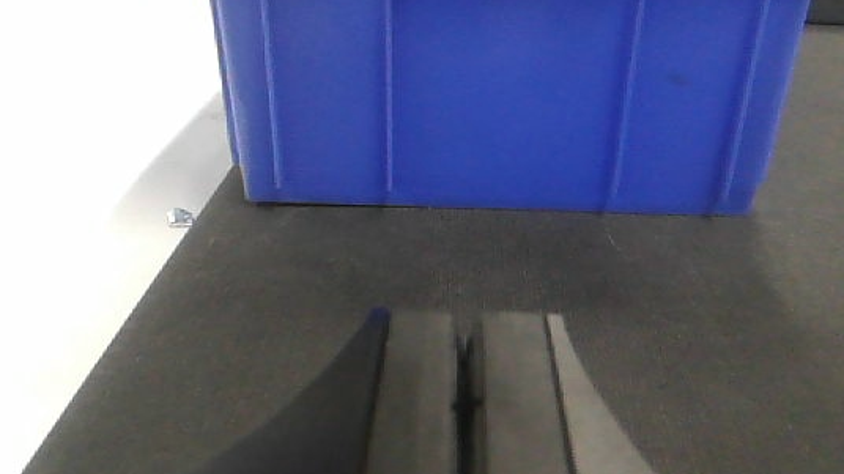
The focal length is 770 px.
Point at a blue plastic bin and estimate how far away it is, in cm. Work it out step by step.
Location: (443, 37)
Endpoints: (217, 32), (795, 48)
Apparent size = √((795 - 217)² + (48 - 32)²) = 578 px
Actual size ≈ 31.9 cm
Depth = focal length × actual size / apparent size = 770 × 31.9 / 578 = 42.5 cm
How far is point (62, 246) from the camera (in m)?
0.491
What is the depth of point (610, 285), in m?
0.403
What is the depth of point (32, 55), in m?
0.917
